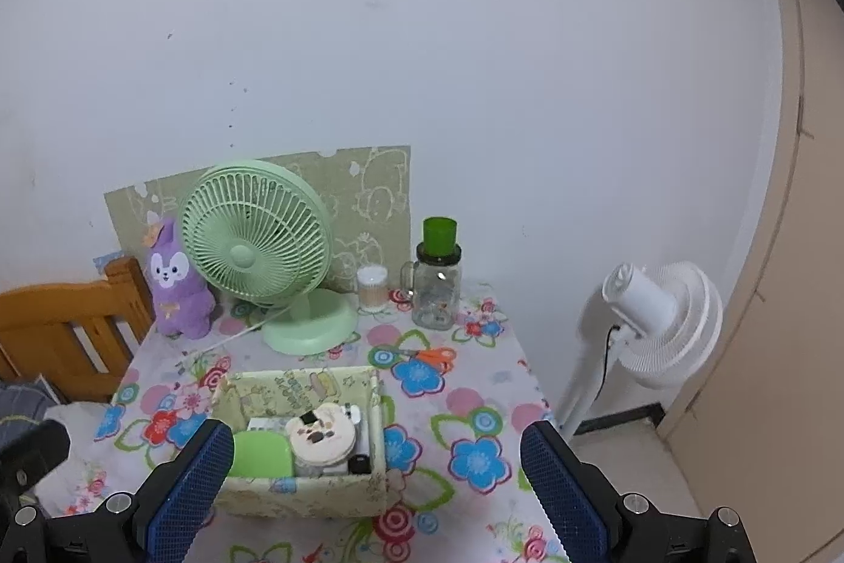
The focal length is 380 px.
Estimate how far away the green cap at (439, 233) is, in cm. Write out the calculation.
Real size ~ 6.3 cm
Endpoints: (439, 257), (440, 217)
Size in pixels = sqrt((440 - 439)**2 + (257 - 217)**2) = 40 px
Depth = focal length * real size / size in pixels = 380 * 6.3 / 40 = 59.9 cm
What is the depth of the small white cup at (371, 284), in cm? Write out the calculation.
Real size ~ 8.5 cm
Endpoints: (371, 265), (373, 310)
Size in pixels = sqrt((373 - 371)**2 + (310 - 265)**2) = 45 px
Depth = focal length * real size / size in pixels = 380 * 8.5 / 45 = 71.8 cm
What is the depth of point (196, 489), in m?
0.085
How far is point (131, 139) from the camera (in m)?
0.524
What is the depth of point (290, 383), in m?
0.460
